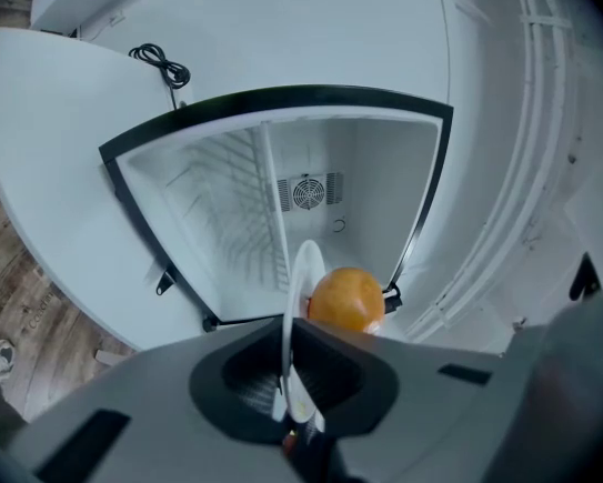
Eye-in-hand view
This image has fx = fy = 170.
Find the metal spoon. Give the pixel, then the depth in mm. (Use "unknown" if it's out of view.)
unknown

How far is the surface at <365, 350> away from the fridge at <377, 169> (mm)? (Use "unknown" if it's out of view.)
360

